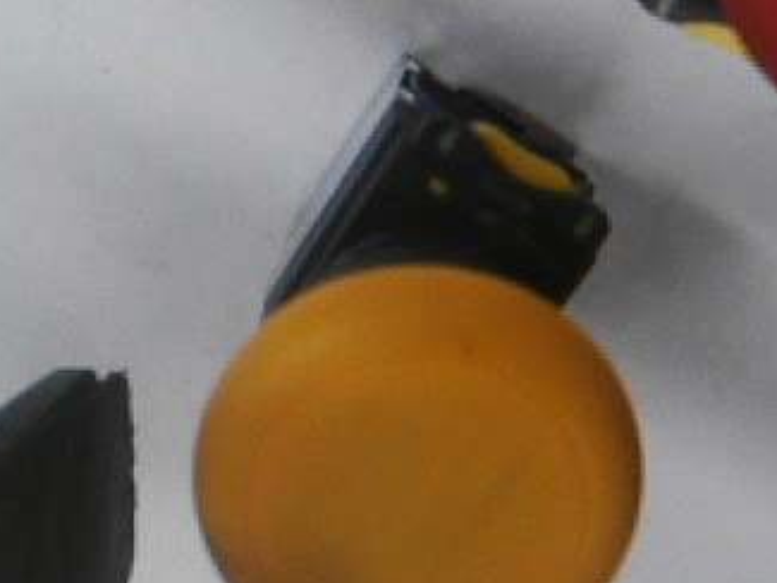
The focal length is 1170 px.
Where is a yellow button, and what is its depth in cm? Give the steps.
Position in the image: (421, 467)
Edges: (197, 473), (639, 473)
Span in pixels = 639 − 197 = 442 px
Real span ≈ 3.8 cm
Distance = focal length × real span / span in pixels = 1170 × 3.8 / 442 = 10.1 cm
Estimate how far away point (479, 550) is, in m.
0.100
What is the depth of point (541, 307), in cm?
9.8
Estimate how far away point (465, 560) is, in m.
0.100
